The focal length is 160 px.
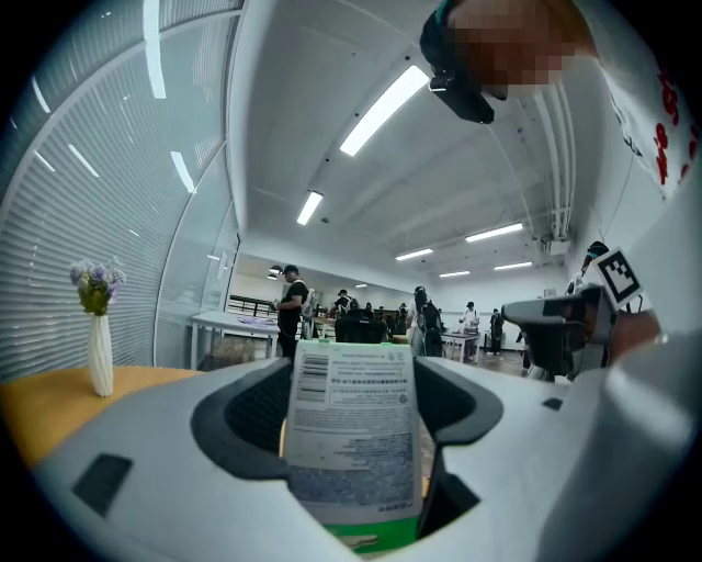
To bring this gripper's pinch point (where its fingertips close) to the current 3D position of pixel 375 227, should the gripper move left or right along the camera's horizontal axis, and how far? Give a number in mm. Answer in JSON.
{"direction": "right", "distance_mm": 533}

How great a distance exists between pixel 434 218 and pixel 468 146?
173.6cm

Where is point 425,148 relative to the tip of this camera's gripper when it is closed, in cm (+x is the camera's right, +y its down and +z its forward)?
(98.7, -188.3, 171.8)

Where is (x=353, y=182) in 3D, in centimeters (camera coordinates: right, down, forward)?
(0.9, -168.9, 261.0)

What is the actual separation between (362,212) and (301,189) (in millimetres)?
1332

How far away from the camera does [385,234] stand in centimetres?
409.0

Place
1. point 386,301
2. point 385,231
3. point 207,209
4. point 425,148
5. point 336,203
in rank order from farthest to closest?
point 386,301 > point 385,231 > point 336,203 > point 425,148 > point 207,209

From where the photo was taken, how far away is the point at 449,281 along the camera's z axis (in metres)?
5.275

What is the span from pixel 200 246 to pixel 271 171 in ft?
5.770

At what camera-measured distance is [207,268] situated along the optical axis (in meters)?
1.784

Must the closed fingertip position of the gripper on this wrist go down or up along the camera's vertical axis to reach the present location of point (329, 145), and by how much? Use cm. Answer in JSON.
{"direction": "up", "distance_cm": 195.5}

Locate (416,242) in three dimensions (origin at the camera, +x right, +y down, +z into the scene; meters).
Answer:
(1.709, -1.045, 4.263)

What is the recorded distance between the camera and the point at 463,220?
10.228 feet

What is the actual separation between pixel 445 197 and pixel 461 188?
1.083 ft

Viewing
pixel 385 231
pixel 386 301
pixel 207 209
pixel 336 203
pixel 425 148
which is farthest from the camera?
pixel 386 301

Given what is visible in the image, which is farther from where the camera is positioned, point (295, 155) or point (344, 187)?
point (344, 187)

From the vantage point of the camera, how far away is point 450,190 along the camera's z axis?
2460 mm

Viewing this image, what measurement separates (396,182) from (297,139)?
5.505 feet

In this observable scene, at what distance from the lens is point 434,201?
9.118 ft

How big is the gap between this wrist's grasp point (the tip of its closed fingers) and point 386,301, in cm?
512.0

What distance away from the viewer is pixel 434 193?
2602 mm

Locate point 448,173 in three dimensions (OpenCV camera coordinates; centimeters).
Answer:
(150.5, -169.4, 214.9)

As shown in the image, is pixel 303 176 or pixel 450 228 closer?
pixel 303 176

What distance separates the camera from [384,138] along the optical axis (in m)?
1.791

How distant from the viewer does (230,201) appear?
1.955 m

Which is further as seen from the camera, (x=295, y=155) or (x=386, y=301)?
(x=386, y=301)

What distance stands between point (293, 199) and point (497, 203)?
4.018 metres
